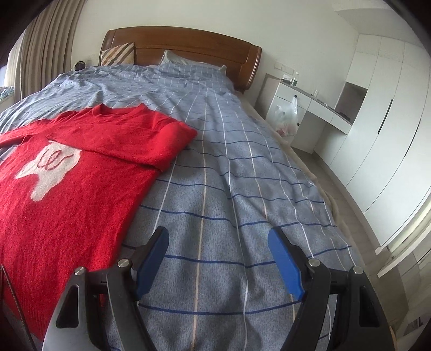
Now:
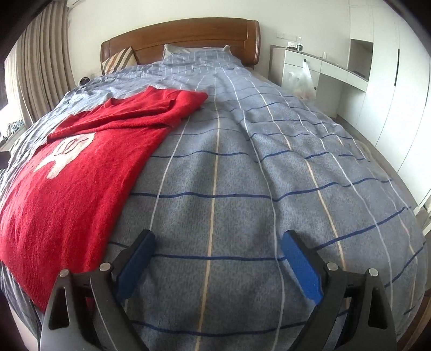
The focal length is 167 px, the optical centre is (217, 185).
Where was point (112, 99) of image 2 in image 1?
[101, 105]
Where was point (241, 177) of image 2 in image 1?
[221, 246]
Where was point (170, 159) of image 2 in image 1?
[158, 212]
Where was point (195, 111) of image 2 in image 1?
[183, 151]
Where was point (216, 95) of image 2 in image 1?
[205, 132]
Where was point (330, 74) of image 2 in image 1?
[316, 113]
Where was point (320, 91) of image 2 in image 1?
[302, 126]
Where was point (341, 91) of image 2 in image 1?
[323, 129]
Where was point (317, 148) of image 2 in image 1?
[290, 217]
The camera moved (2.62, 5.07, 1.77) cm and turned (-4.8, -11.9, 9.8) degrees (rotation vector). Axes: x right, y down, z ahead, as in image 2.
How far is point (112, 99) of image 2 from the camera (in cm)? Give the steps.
Match in image 1: (101, 105)
Lens distortion: too large to triangulate
Depth by eye: about 34.8 cm
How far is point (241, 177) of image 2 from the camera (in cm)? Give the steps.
Match in image 1: (221, 246)
Lens distortion: small
Corrected for the turn = (221, 246) rotated by (4.8, 11.9, -9.8) degrees = (265, 228)
Shift in y = 228 - 177 = 51 px
Pixels from centre = 228 - 185 = 43 px
Depth = (focal length * move down - pixels from centre * move ahead) / shift = (167 * 5.07 - 43 * 1.77) / 51 = (846.69 - 76.11) / 51 = 770.58 / 51 = 15.1 cm
